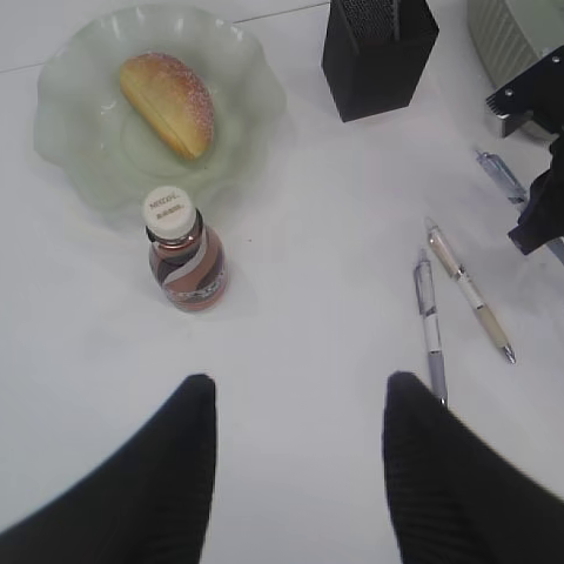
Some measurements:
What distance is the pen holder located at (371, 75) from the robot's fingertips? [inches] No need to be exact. Something like 17 inches.
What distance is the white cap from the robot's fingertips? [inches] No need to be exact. Something like 10 inches.
